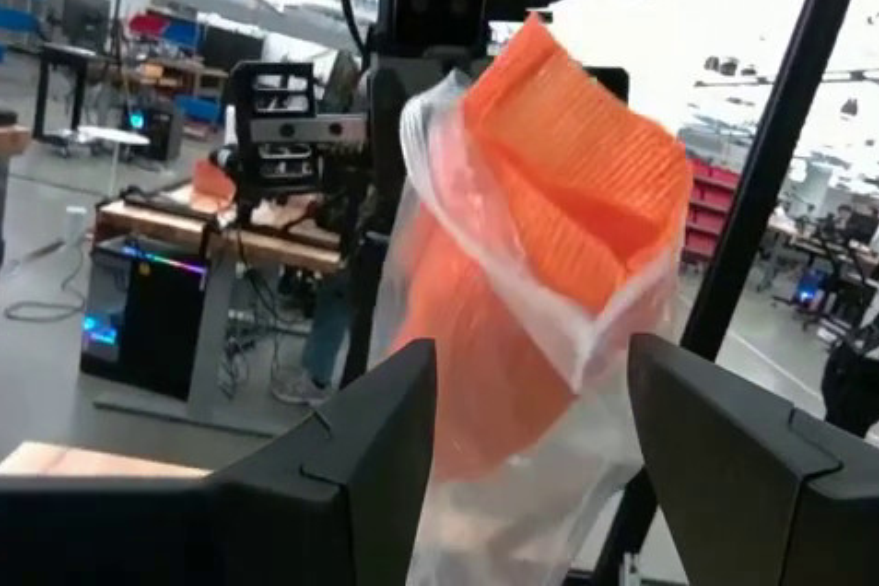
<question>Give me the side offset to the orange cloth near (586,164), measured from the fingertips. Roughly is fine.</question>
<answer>Right: 1cm</answer>
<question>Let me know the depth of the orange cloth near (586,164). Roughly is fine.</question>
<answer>~12cm</answer>
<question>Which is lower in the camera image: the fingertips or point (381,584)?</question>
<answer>Point (381,584)</answer>
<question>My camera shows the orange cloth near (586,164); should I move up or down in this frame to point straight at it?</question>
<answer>Up</answer>
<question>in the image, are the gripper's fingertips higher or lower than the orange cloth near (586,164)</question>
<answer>Lower</answer>
